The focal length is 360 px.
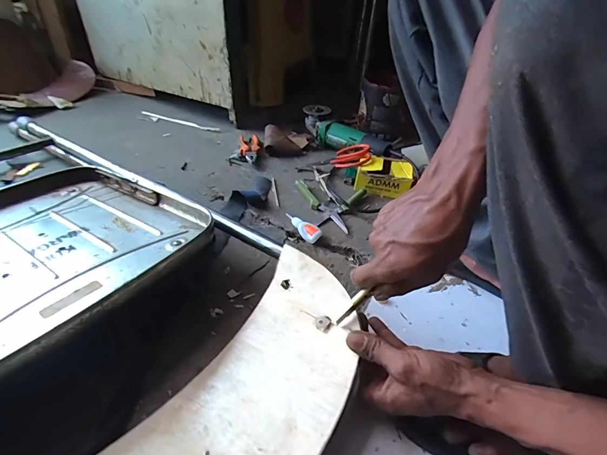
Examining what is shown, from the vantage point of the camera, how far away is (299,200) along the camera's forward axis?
718 mm

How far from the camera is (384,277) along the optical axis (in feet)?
1.10

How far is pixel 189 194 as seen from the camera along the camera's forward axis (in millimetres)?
700

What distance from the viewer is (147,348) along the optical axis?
400 millimetres

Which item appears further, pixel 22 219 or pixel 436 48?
pixel 22 219

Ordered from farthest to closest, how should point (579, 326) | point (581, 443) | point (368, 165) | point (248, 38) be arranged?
point (248, 38) > point (368, 165) > point (581, 443) > point (579, 326)

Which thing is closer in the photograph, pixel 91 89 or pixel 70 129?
pixel 70 129

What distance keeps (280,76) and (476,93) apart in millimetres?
961

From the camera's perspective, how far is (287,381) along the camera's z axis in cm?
36.5

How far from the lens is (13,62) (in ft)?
3.57

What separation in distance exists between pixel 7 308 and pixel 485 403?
479mm

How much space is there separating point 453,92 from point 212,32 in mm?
671

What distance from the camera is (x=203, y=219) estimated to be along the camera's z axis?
518 millimetres

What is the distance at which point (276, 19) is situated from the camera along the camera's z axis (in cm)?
104.1

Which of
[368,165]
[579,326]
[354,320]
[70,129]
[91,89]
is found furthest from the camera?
[91,89]

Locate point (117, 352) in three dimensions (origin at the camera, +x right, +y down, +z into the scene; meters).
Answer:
(-0.196, 0.131, 0.374)

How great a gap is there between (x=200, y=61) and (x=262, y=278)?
0.66m

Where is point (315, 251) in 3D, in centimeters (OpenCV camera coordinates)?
(2.1, 4.0, 61.0)

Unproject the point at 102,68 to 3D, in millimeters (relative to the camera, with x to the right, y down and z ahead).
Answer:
(-628, -496, 1111)

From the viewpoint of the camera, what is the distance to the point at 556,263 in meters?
0.21

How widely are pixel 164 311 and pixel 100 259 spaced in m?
0.11

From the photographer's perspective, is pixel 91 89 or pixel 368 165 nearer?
pixel 368 165

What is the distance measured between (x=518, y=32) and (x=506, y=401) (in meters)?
0.28
